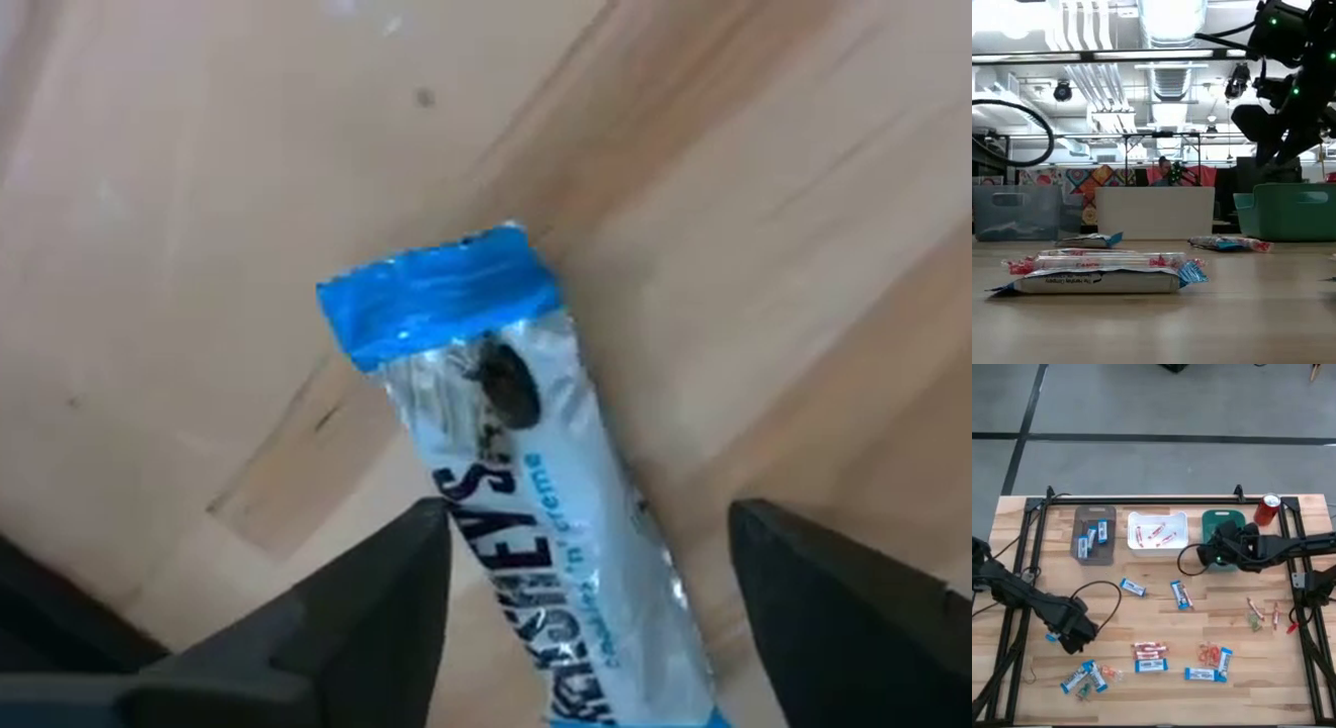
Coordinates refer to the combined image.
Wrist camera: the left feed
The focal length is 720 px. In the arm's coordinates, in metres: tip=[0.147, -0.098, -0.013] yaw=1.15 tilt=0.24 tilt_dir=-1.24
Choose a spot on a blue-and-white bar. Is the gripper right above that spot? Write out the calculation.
Blue-and-white bar: at (533, 512)
Going straight down, the gripper lands at: (600, 528)
Gap right in the picture ≈ -0.008 m
Gap up in the picture ≈ 0.011 m
Picture right, in the arm's axes = (cos(yaw), sin(yaw)) = (cos(1.15), sin(1.15)) = (0.408, 0.913)
Picture up, in the arm's axes = (-sin(yaw), cos(yaw)) = (-0.913, 0.408)
Move = gap right × picture right + gap up × picture up = -0.008 × (0.408, 0.913) + 0.011 × (-0.913, 0.408) = (-0.013, -0.003) m
New position = tip + move = (0.147, -0.098) + (-0.013, -0.003) = (0.134, -0.101) m
Distance to move = √((-0.013)² + (-0.003)²) = 0.013 m
Lined up (within 0.02 m)? 0.013 < 0.02, so yes
